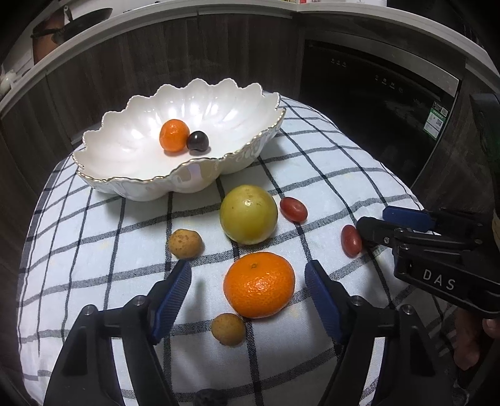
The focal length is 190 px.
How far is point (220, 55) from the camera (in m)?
0.512
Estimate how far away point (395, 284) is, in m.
0.126
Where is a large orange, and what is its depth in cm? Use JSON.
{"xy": [259, 282], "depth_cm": 10.6}
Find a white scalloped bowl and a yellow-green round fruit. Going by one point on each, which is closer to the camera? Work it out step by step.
White scalloped bowl: at (122, 160), depth: about 23.3 cm
Yellow-green round fruit: at (249, 210), depth: about 13.9 cm
Compare the depths: 13.9 < 23.3
Closer to the camera: yellow-green round fruit
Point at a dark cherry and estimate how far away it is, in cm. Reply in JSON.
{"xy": [197, 141], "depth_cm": 22.2}
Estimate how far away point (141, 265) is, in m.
0.148
